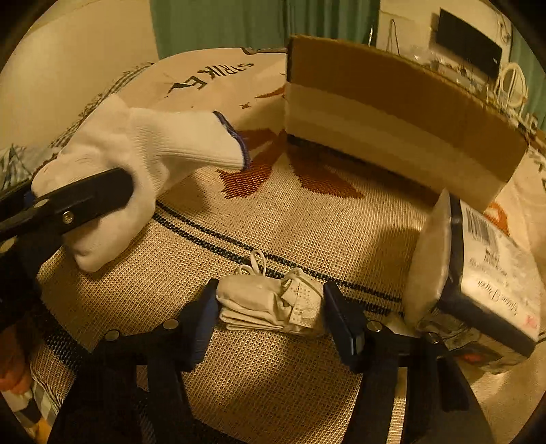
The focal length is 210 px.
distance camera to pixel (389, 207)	0.147 m
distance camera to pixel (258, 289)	0.101 m
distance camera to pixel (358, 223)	0.142 m
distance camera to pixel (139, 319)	0.105 m
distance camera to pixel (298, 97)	0.137 m
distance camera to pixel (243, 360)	0.098 m
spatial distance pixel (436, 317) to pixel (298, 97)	0.162 m
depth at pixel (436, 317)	0.058 m
